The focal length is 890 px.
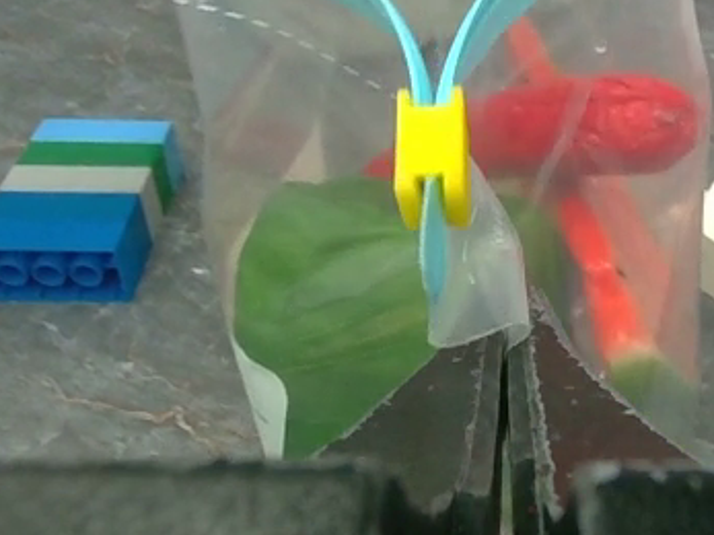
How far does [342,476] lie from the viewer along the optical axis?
0.04 metres

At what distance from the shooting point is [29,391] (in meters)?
0.39

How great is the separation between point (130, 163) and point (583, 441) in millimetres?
386

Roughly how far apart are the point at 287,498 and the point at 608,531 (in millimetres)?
12

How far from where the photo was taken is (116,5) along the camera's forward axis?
2.057 feet

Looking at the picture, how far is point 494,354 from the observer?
111 millimetres

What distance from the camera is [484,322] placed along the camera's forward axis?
0.404 feet

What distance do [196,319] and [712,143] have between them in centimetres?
29.6

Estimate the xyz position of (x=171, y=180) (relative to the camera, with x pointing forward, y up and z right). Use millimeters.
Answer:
(467, 45, -90)

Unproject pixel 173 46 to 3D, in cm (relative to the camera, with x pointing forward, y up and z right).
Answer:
(58.4, 14.2, -11.3)

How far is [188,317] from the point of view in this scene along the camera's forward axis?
411 mm

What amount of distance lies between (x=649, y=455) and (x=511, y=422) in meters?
0.02

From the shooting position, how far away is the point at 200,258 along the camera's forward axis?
439 mm

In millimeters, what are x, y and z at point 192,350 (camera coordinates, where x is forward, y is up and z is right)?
(397, -34, -67)

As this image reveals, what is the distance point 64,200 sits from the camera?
42.3 centimetres

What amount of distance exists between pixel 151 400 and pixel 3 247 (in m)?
0.09

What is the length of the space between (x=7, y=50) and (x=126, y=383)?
0.30 metres

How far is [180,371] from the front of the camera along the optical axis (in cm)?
38.9
